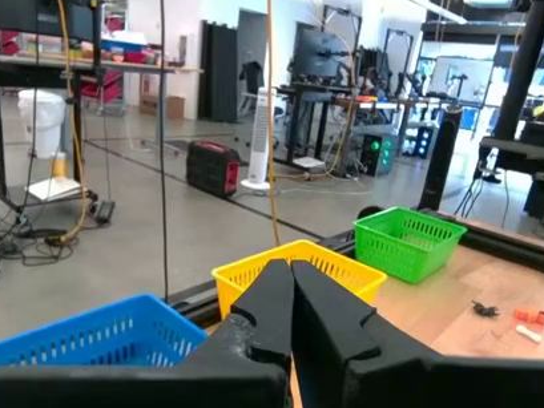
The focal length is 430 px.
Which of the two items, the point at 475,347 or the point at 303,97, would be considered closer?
the point at 475,347

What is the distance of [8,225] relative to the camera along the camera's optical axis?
7.736 feet

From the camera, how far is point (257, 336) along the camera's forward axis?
0.215ft

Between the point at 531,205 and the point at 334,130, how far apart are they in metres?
1.816

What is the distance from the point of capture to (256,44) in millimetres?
5293

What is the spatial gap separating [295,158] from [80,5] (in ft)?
8.370

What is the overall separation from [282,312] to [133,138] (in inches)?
194.94

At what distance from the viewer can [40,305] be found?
174.8cm

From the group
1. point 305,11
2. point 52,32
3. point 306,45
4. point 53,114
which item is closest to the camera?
point 52,32

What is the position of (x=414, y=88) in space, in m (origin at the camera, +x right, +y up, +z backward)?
(1.327, 1.086, -4.172)

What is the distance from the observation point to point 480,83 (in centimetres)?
349.9

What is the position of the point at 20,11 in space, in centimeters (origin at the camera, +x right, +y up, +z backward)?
(-118.8, 91.1, -195.9)

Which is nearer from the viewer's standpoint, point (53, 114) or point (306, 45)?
point (53, 114)

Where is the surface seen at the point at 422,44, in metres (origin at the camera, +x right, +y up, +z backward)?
(1.462, 1.563, -4.353)

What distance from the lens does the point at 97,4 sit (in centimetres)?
217.1

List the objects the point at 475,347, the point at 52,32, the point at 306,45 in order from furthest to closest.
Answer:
the point at 306,45 → the point at 52,32 → the point at 475,347

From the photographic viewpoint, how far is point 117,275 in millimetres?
2079

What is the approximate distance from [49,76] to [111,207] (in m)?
0.898

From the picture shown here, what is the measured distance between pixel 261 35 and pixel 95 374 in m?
5.637

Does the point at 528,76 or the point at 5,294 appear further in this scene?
the point at 5,294

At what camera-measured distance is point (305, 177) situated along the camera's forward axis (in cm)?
409.3

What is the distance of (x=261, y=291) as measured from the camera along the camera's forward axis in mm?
83

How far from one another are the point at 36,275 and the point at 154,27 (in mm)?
3580
